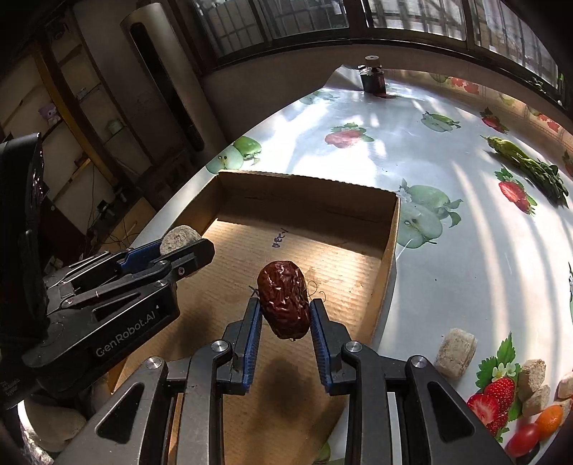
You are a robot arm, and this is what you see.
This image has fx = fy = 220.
> Before I go further, how long is the wrinkled dark red date seen at (284, 308), in cm? Just the number.
4.4
> Camera-to-dark bottle seen at (373, 75) range, in cm? Just the number.
35.1
> Am I right that the wrinkled dark red date seen at (284, 308) is wider than 6.3cm? (Y/N)
N
> what's the real distance the dark bottle seen at (373, 75) to the box seen at (308, 184)
[cm] Just the number.
40.4
> Depth-wise, the box seen at (308, 184) or the cake seen at (179, 238): which comes first?
cake
